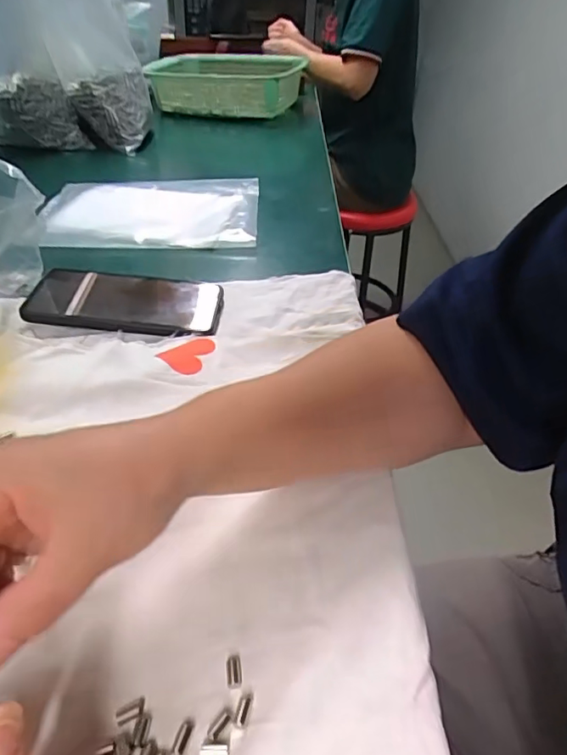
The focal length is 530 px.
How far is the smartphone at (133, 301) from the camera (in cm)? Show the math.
Edge pixels: (27, 297), (221, 315)
Real size parallel to the image plane ≈ 17.2 cm
Apparent size = √((221 − 27)² + (315 − 297)²) = 195 px
Depth = focal length × real size ÷ apparent size = 530 × 17.2 ÷ 195 = 46.7 cm
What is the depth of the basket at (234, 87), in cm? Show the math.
Edge pixels: (143, 75), (303, 75)
Real size parallel to the image plane ≈ 31.4 cm
Apparent size = 303 − 143 = 160 px
Depth = focal length × real size ÷ apparent size = 530 × 31.4 ÷ 160 = 104.0 cm
